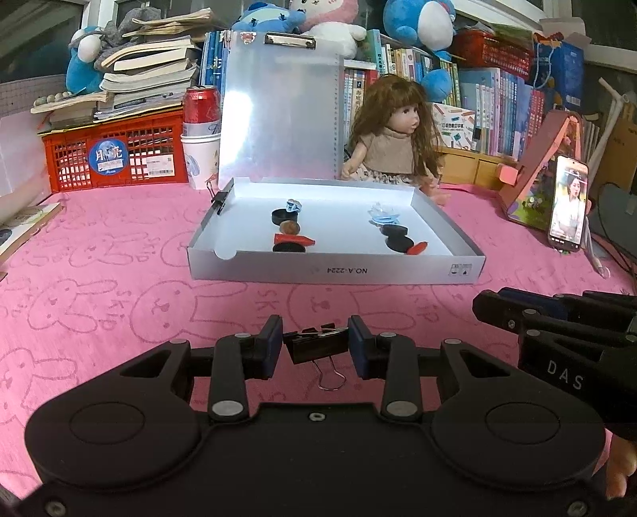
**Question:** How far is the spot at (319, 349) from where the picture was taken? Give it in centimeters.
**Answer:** 13 centimeters

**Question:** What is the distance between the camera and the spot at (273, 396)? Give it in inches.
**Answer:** 7 inches

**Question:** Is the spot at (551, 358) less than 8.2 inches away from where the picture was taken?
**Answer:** yep

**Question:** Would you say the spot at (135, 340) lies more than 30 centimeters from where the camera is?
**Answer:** nope

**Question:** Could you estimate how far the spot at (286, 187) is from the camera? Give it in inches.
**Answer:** 18 inches

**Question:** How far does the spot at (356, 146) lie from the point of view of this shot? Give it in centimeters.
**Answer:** 52 centimeters

